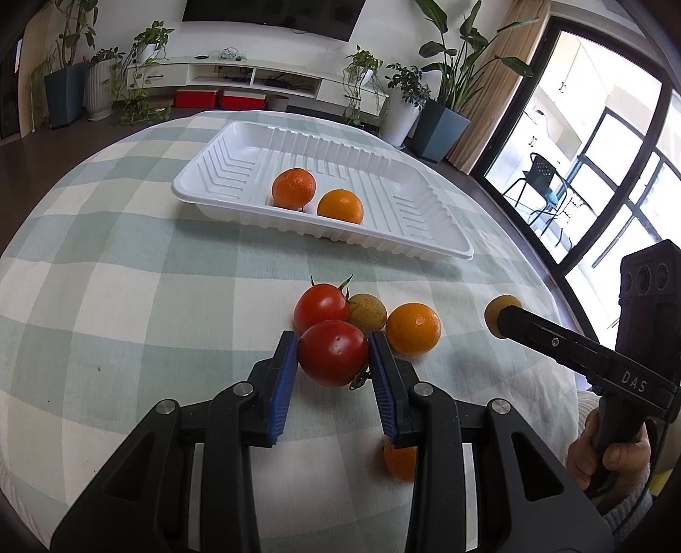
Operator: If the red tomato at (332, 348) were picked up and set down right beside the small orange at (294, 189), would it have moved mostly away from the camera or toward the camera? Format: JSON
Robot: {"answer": "away from the camera"}
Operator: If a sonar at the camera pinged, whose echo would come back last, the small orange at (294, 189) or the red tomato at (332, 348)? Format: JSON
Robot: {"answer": "the small orange"}
